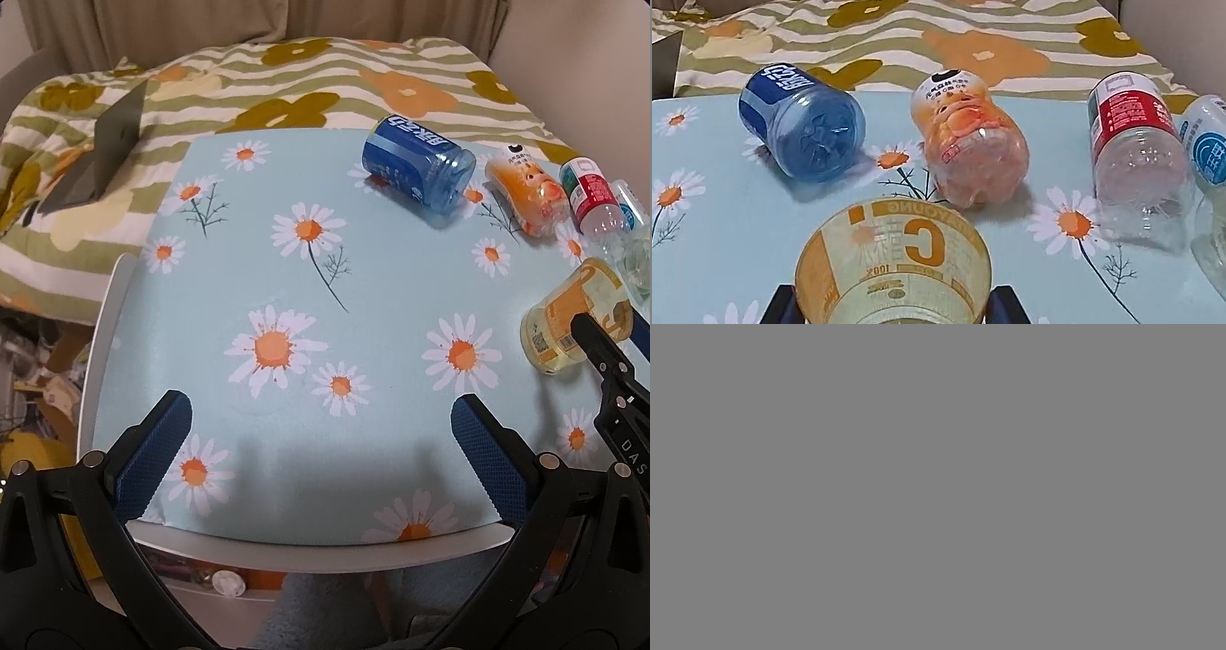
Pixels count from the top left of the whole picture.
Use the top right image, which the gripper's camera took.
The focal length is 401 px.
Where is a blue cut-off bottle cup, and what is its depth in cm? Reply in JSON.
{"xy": [803, 129], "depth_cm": 24.2}
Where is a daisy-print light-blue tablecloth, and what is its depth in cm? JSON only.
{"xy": [663, 246], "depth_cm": 23.7}
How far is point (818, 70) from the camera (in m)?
0.857
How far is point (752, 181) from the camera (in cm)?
28.3
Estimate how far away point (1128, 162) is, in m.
0.200
